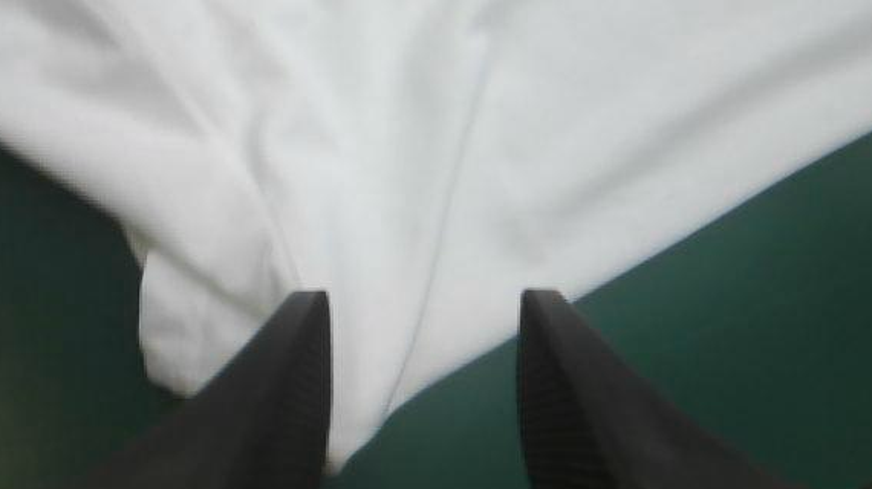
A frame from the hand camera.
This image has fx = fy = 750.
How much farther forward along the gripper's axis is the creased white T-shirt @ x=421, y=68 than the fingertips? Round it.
approximately 0.20 metres

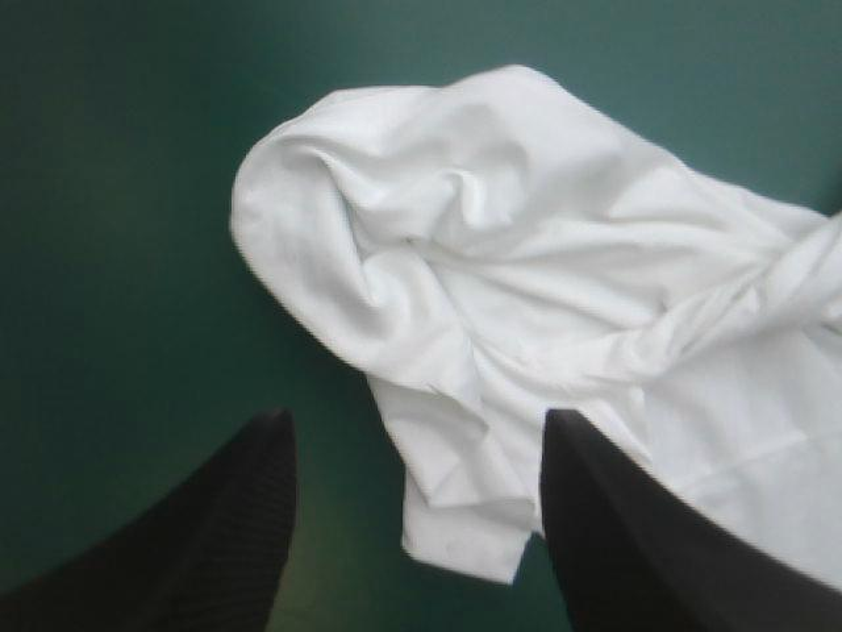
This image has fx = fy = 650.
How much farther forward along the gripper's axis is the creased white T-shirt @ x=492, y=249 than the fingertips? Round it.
approximately 0.21 metres

